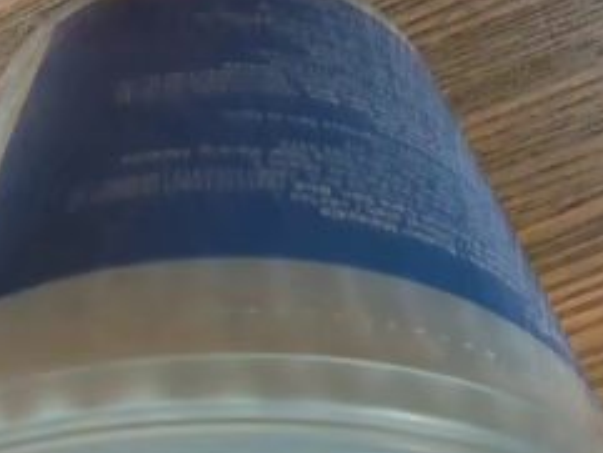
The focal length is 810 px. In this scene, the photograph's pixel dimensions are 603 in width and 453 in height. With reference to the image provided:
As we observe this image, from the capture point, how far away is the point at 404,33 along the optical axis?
0.122 metres

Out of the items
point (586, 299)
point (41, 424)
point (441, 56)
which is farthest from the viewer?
point (586, 299)

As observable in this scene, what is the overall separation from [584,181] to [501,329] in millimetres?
85

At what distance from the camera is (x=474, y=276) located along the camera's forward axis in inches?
2.70

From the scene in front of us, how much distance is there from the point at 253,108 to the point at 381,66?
0.026m

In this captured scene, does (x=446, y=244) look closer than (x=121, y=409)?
No

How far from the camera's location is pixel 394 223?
68 millimetres

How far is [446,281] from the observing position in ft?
0.215

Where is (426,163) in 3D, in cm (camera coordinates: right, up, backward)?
(1.2, 0.6, -8.1)

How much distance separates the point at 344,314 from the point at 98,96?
0.037 meters

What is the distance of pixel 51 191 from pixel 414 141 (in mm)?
36

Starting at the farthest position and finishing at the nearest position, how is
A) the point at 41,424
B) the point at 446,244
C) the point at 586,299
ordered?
1. the point at 586,299
2. the point at 446,244
3. the point at 41,424

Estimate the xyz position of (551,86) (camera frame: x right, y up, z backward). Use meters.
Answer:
(0.039, 0.022, -0.130)

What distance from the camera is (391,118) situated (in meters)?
0.083

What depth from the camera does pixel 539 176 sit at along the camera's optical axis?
14.0 centimetres

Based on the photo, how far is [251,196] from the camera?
0.213ft

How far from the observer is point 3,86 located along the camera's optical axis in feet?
0.372

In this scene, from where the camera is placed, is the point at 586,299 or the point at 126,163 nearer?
the point at 126,163

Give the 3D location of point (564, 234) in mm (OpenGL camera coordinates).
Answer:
(47, -1, -149)

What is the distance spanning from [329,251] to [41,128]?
3.6 centimetres

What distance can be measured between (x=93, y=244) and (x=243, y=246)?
12 mm

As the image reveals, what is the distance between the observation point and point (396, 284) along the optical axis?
0.062 m
